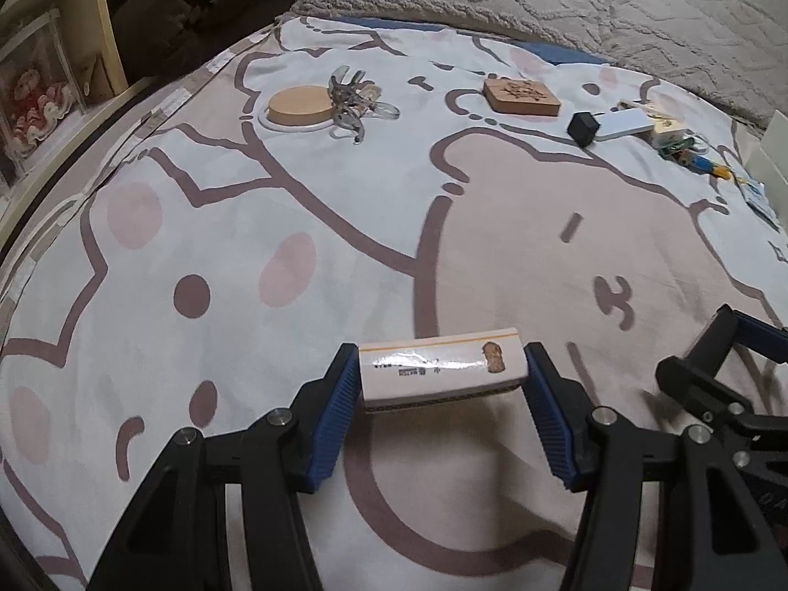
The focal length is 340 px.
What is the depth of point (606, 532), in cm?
3.9
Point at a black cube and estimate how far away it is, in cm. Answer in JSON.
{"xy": [583, 126], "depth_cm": 28.1}
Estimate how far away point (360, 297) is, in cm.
16.1
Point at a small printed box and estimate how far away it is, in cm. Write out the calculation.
Pixel: (442, 367)
Opposite edges: (440, 337), (447, 400)
Span in pixels = √((447 − 440)² + (400 − 337)²) = 63 px
True span ≈ 2.0 cm
Depth = focal length × true span / span in pixels = 340 × 2.0 / 63 = 10.8 cm
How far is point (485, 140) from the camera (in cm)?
26.8
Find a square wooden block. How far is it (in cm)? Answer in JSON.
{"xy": [522, 96], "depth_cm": 31.8}
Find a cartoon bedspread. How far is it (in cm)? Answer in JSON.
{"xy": [220, 216], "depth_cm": 17.8}
